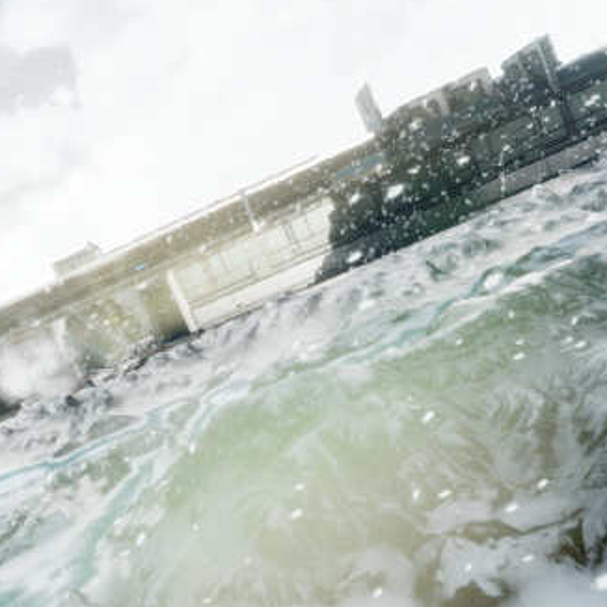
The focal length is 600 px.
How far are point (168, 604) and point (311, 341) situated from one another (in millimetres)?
11703

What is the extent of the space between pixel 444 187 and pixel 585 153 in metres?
5.08

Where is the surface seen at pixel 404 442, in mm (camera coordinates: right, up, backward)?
(1164, -1688, -7419)

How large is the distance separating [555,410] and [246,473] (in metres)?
4.08

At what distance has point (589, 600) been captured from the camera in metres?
5.46

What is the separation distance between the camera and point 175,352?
69.1 feet

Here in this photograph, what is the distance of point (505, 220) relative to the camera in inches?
808

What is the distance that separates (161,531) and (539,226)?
15.5 m

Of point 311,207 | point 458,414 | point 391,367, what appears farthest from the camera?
point 311,207

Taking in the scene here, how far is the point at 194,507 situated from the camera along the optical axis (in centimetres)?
872

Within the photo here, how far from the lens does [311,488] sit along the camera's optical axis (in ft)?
23.8

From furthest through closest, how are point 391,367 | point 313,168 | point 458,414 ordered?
point 313,168 > point 391,367 > point 458,414

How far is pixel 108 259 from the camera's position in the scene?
2631 centimetres

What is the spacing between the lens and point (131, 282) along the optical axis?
950 inches

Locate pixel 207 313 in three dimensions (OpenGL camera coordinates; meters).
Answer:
(-4.02, -0.45, -24.05)

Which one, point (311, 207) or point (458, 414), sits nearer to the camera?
point (458, 414)

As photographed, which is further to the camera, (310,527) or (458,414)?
(458,414)

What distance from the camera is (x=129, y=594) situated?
301 inches

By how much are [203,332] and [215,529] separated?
1649 centimetres

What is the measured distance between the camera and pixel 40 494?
1303 cm

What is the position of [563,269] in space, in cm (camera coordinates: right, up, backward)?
(389, 50, -1007)

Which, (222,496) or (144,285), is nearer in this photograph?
(222,496)

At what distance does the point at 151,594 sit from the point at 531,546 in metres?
4.52
